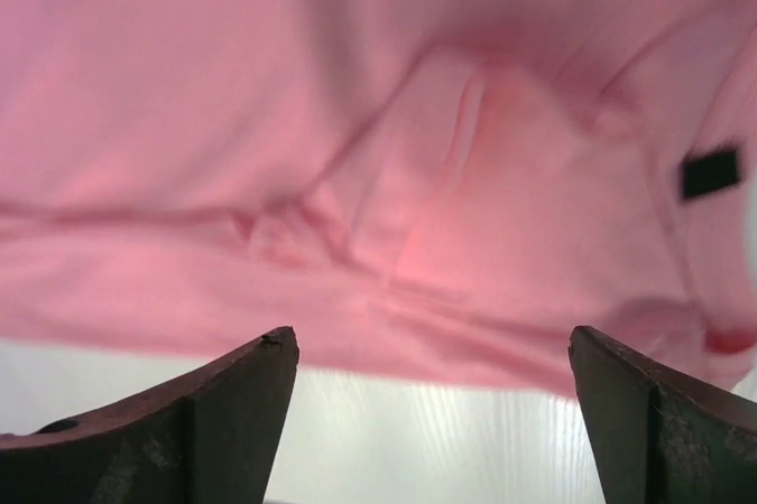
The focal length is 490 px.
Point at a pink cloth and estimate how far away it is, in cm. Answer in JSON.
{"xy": [405, 203], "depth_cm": 22.0}
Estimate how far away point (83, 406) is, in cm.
39.6
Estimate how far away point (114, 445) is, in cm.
6.5
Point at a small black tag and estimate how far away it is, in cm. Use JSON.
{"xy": [709, 171], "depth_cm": 18.3}
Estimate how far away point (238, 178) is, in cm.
23.2
